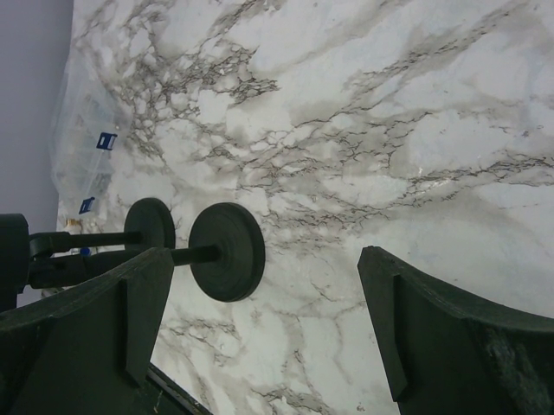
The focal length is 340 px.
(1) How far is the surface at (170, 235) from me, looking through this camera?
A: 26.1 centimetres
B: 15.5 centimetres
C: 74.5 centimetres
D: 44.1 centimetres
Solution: D
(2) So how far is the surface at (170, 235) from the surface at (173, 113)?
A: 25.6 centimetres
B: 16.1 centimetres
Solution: B
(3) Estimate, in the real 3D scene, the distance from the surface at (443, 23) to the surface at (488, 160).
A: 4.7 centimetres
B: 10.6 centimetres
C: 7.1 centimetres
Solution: B
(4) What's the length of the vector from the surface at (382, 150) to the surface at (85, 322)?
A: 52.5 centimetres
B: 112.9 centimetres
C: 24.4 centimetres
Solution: C
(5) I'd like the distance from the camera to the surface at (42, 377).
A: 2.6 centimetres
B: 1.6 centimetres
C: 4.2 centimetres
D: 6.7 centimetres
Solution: D
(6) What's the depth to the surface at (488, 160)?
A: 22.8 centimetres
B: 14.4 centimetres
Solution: A
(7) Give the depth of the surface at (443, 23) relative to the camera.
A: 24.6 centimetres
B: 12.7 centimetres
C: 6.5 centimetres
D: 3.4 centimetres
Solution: A
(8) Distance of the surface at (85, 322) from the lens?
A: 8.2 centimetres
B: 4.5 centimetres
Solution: A
